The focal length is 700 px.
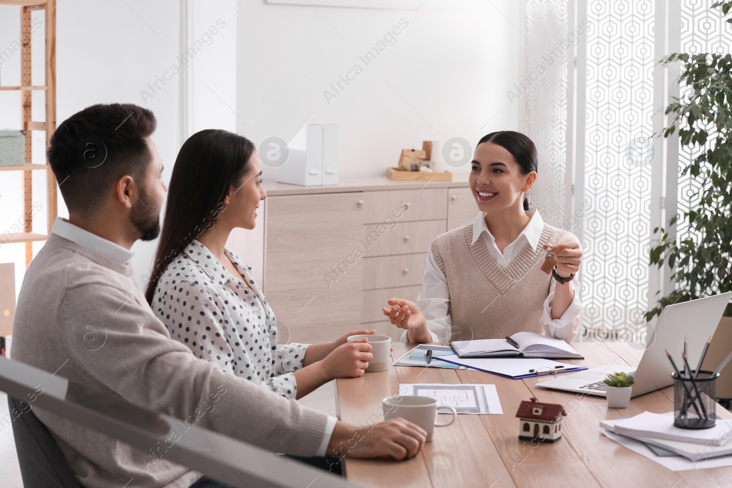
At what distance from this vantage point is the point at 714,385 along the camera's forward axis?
1406 millimetres

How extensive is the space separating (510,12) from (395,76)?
104 centimetres

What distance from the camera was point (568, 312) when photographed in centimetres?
222

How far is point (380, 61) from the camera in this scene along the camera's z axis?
4.79 meters

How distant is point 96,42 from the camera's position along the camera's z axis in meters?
3.90

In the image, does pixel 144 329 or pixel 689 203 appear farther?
pixel 689 203

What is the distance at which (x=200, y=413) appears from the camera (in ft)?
4.08

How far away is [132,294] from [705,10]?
11.3 feet

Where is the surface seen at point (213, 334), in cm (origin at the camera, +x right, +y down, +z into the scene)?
(-34, 20, 158)

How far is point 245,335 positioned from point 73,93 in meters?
2.75

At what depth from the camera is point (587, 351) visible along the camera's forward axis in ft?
6.68

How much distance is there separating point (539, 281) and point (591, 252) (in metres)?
1.98

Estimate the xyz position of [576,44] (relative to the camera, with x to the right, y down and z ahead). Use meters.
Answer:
(1.28, -1.22, 4.29)

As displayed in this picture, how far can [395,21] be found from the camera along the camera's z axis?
4836 mm

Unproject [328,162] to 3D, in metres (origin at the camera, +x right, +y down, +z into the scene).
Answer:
(-0.22, -0.49, 4.20)

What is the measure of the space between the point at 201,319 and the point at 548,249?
1.10 m

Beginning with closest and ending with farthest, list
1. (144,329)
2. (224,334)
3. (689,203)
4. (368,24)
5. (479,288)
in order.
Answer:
(144,329) < (224,334) < (479,288) < (689,203) < (368,24)

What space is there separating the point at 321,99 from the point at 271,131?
0.42 m

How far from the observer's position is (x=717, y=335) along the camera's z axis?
3279mm

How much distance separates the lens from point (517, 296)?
2389mm

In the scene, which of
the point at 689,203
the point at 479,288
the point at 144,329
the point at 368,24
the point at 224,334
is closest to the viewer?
the point at 144,329

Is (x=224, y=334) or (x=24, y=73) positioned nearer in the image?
(x=224, y=334)
